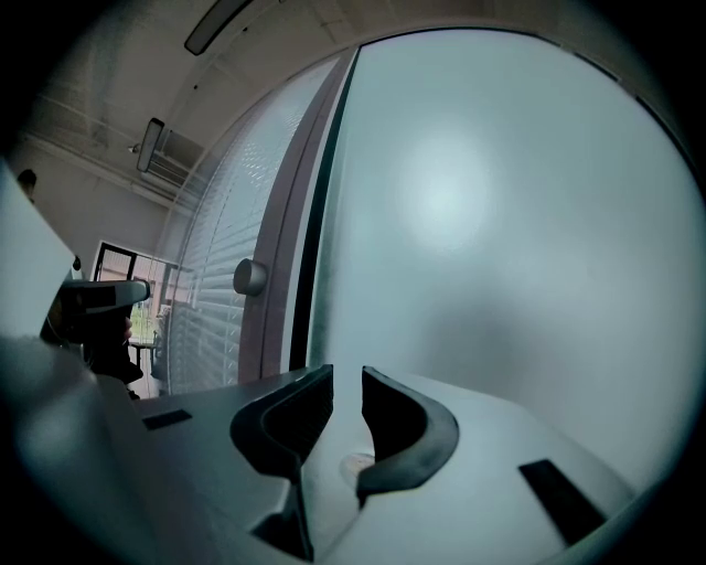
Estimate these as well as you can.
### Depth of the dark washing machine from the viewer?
I can't find the dark washing machine in this picture.

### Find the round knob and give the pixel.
<248, 275>

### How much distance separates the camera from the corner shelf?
I'd need a view that shows the corner shelf, and this one doesn't.

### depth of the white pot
There isn't a white pot in this view.

